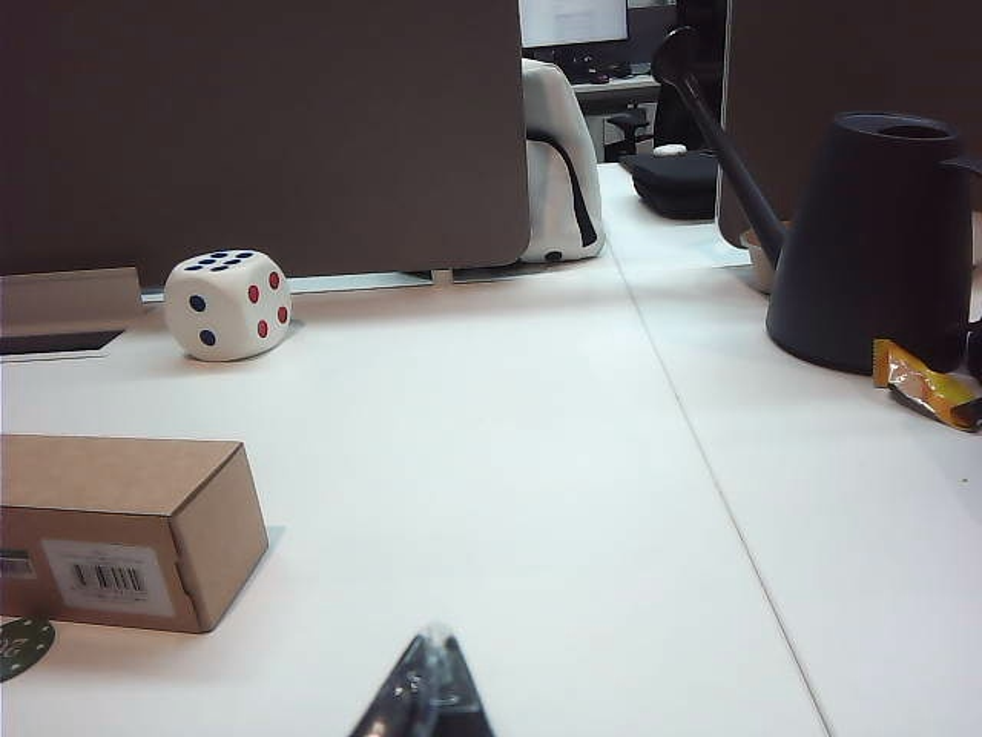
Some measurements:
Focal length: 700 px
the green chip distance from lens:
33.2 cm
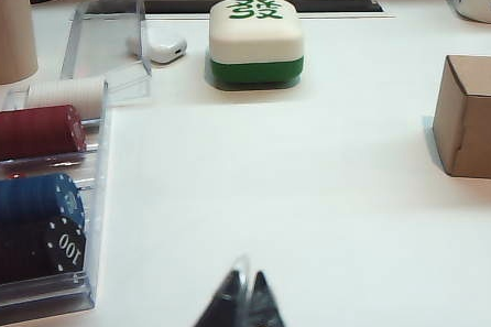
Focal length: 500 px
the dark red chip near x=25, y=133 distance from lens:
33.3 cm
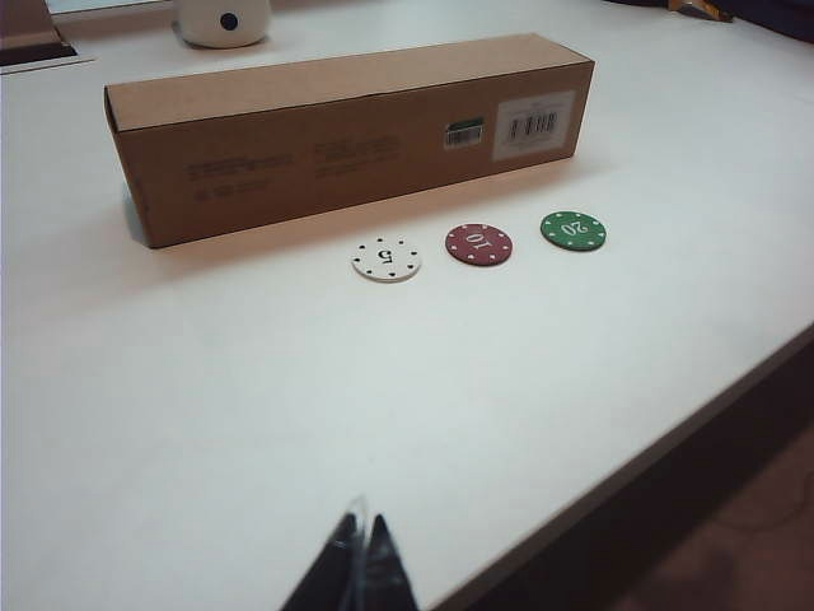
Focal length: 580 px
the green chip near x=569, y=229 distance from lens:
34.4 cm
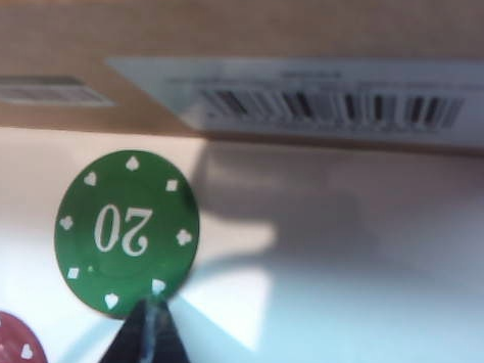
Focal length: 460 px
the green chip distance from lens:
11.4 cm
